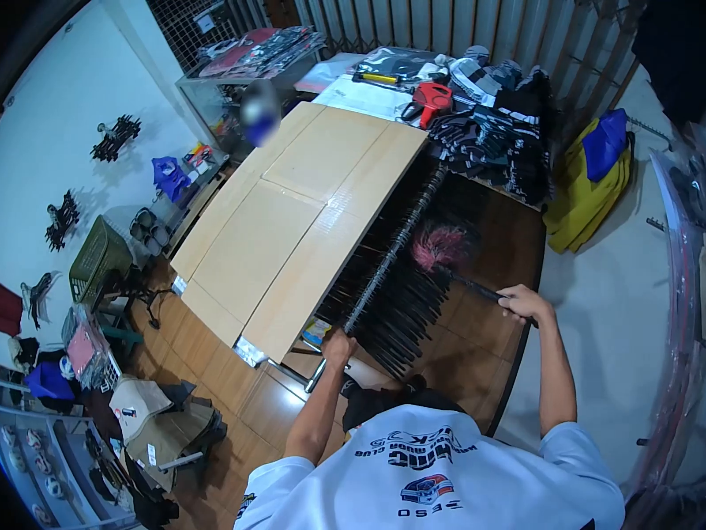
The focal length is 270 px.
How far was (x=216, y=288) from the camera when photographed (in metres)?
0.648

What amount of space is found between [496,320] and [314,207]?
128.8 centimetres

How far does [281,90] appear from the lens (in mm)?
1040

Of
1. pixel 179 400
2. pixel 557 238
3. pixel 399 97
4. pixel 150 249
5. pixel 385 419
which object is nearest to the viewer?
pixel 385 419

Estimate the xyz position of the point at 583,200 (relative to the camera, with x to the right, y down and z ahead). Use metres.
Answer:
(1.007, -0.295, 0.846)

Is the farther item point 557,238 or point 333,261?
point 557,238

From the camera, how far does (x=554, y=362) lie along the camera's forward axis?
36.9 cm

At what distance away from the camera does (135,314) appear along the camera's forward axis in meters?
1.791

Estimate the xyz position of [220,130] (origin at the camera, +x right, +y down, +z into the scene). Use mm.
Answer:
(-1069, -1063, 1778)

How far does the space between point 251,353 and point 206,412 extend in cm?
134.4

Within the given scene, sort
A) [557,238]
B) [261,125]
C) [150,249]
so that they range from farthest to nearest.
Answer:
[150,249]
[261,125]
[557,238]

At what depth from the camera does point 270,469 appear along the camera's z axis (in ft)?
1.005

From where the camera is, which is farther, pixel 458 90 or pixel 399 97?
pixel 399 97

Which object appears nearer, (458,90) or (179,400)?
(458,90)

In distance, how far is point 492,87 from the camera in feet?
2.212

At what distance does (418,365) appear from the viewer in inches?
55.67

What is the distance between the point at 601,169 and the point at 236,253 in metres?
1.341

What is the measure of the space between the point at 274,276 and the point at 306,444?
38.4 cm

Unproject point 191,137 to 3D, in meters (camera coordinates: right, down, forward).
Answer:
(-1.321, -1.030, 1.732)

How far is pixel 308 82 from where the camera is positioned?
3.543 feet

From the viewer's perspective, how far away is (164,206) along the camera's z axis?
5.783 feet

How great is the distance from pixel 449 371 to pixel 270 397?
42.05 inches

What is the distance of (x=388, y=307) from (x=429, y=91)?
2.368 ft
